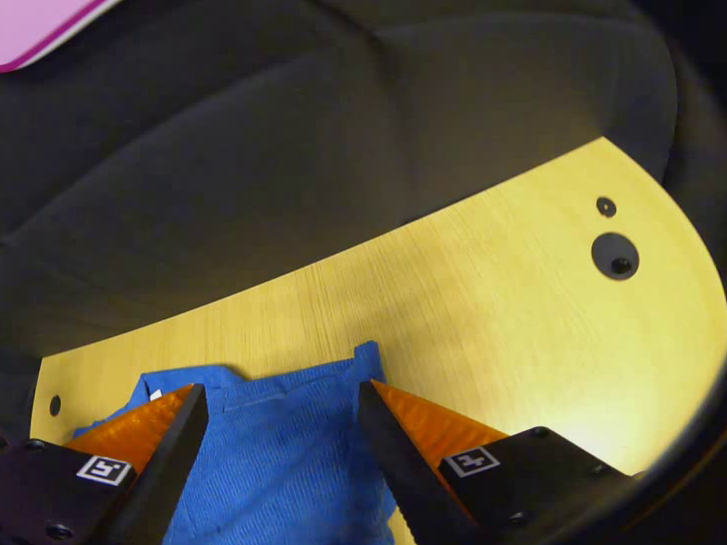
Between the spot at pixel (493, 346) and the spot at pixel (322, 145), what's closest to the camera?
spot at pixel (322, 145)
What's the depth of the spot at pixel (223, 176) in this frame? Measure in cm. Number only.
19.0
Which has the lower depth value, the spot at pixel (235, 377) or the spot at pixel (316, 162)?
spot at pixel (316, 162)
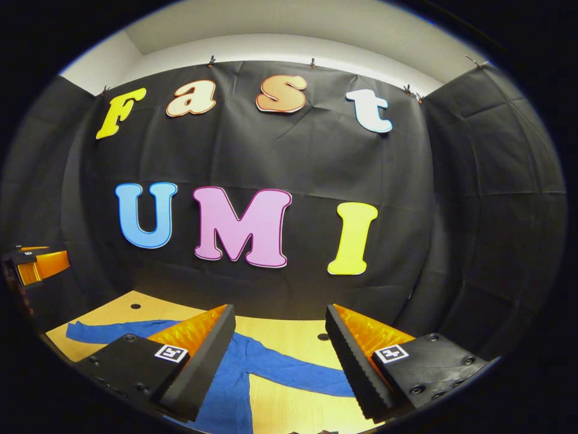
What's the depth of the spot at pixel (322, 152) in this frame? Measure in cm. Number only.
69.5
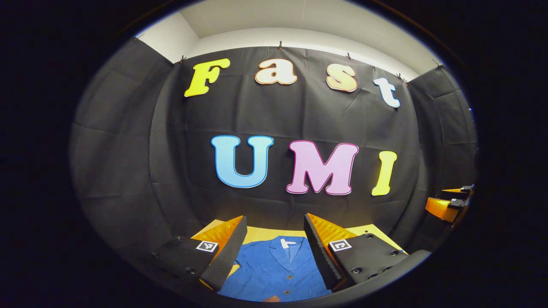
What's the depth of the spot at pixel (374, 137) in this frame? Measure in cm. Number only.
61.3
